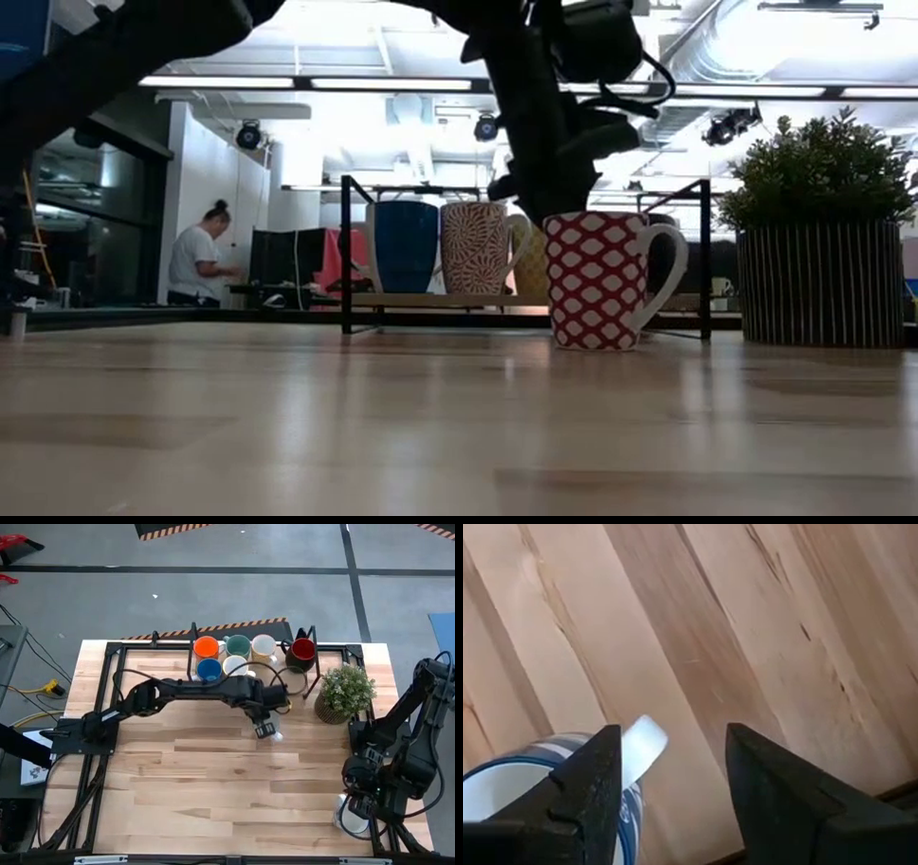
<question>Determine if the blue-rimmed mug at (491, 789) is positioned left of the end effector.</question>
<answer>Yep.</answer>
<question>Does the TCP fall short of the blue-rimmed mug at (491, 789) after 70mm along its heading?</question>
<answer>Nope.</answer>
